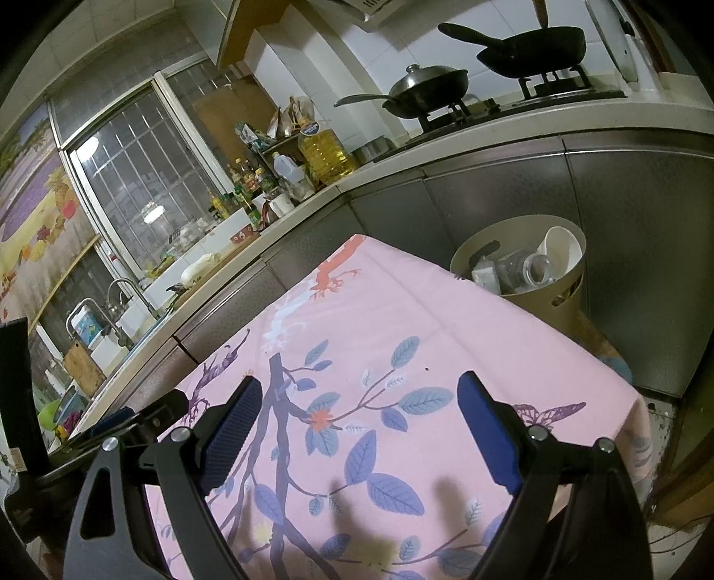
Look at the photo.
**Question:** What depth would a depth sensor at the camera report for the surface at column 362, row 176, in metres? Tell me briefly.
**Answer:** It's 0.770 meters away.

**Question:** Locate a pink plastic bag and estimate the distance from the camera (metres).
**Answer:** I can't tell, because I don't see any pink plastic bag.

**Question:** Depth to the white cup at column 564, row 251, please. (Unit: metres) Tell me briefly.
**Answer:** 0.292 meters, roughly.

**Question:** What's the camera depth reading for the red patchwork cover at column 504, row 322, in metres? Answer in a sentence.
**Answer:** I can't tell, because I don't see any red patchwork cover.

